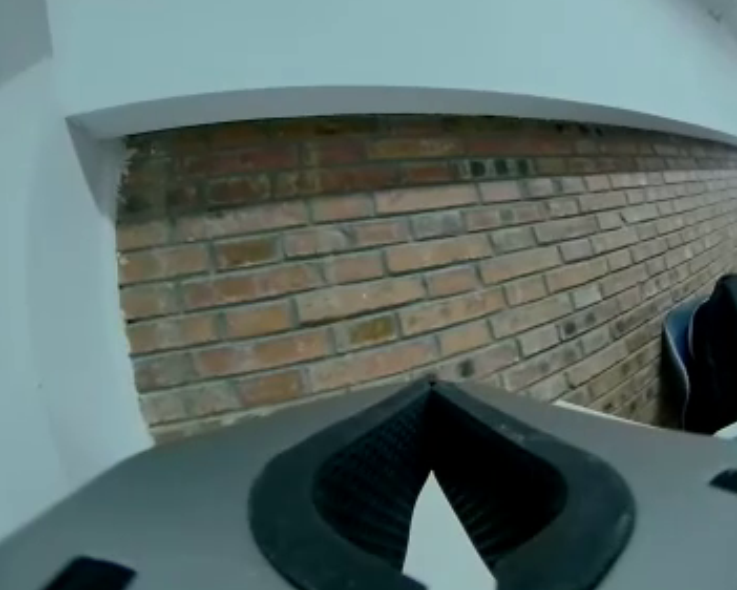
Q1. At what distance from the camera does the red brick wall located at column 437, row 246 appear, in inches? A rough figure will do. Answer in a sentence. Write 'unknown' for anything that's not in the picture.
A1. The scene depth at the red brick wall located at column 437, row 246 is 25 inches.

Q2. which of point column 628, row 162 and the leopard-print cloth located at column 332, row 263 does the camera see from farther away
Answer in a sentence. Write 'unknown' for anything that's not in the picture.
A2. unknown

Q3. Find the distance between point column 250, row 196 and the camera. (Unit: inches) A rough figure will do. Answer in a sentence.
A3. From where the picture was taken, point column 250, row 196 is about 22 inches away.

